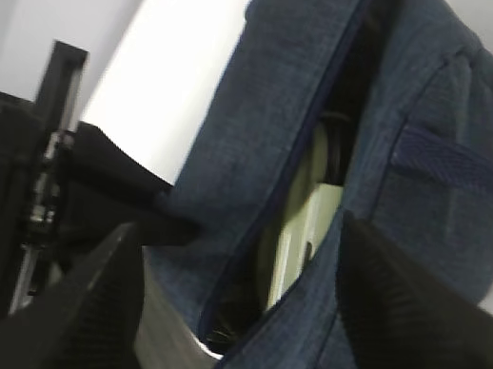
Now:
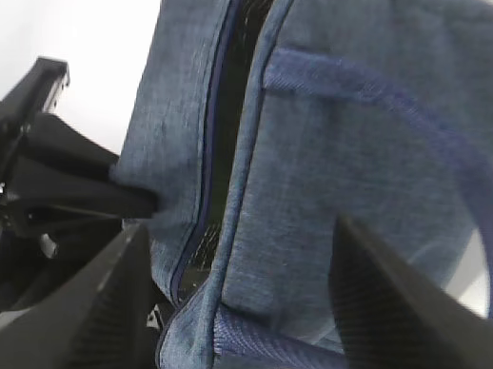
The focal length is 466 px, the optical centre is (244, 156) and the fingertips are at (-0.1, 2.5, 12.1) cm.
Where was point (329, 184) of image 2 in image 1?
[432, 264]
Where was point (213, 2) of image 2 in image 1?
[313, 44]
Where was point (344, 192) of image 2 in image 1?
[439, 270]
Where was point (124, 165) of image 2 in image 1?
[179, 196]
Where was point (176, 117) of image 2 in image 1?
[253, 159]
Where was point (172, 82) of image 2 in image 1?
[254, 121]
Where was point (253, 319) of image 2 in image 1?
out of view
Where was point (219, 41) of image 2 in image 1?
[318, 90]
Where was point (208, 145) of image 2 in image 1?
[279, 190]
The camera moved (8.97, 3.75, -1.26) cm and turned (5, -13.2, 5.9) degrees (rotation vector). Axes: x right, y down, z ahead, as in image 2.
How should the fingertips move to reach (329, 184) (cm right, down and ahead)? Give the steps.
Same point in image 1: (432, 264)
Lens distortion: small
Without the rotation = (432, 264) rotated by (-5, 13.2, -5.9) degrees = (594, 297)
Shift in x = 594 - 329 = 265 px
Pixels from centre = 594 - 244 = 350 px
Depth = (focal length × move right - pixels from centre × move ahead) / shift = (466 × 8.97 - 350 × (-1.26)) / 265 = (4180.02 - (-441)) / 265 = 4621.02 / 265 = 17.4 cm
Right of the camera = (x - centre x) × depth / focal length = (329 - 244) × 17.4 / 466 = 3.2 cm
Down from the camera = (y - centre y) × depth / focal length = (184 - 156) × 17.4 / 466 = 1.0 cm
From the fingertips = (right, down, depth) - fingertips = (3.2, 1.0, 17.4) - (-0.1, 2.5, 12.1) = (3.3, -1.5, 5.3) cm
Is that point where the fingertips would close? no
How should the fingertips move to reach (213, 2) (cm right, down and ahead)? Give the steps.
Same point in image 1: (313, 44)
Lens distortion: small
Without the rotation = (313, 44) rotated by (-5, 13.2, -5.9) degrees = (416, 69)
Shift in x = 416 - 213 = 203 px
Pixels from centre = 416 - 244 = 172 px
Depth = (focal length × move right - pixels from centre × move ahead) / shift = (466 × 8.97 - 172 × (-1.26)) / 203 = (4180.02 - (-216.72)) / 203 = 4396.74 / 203 = 21.7 cm
Right of the camera = (x - centre x) × depth / focal length = (213 - 244) × 21.7 / 466 = -1.4 cm
Down from the camera = (y - centre y) × depth / focal length = (2 - 156) × 21.7 / 466 = -7.2 cm
From the fingertips = (right, down, depth) - fingertips = (-1.4, -7.2, 21.7) - (-0.1, 2.5, 12.1) = (-1.3, -9.7, 9.6) cm
Is that point where the fingertips would close? no
